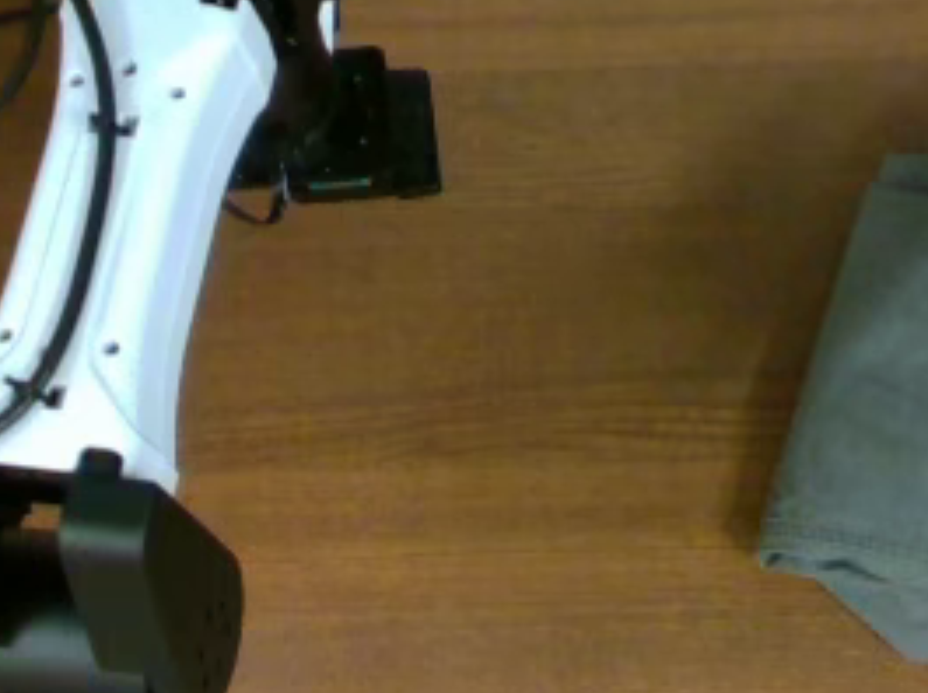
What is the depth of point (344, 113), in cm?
74.0
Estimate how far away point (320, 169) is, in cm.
73.1
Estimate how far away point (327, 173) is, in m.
0.731
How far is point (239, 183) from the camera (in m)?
0.727
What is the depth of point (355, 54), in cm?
74.8
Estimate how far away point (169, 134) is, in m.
0.531
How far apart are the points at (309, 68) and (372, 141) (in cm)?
8.3
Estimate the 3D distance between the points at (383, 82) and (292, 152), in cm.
6.2
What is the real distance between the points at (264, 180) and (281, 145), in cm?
3.4
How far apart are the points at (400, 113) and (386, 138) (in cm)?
3.0
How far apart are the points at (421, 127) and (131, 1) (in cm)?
22.7
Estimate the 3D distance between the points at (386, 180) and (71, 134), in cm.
22.0
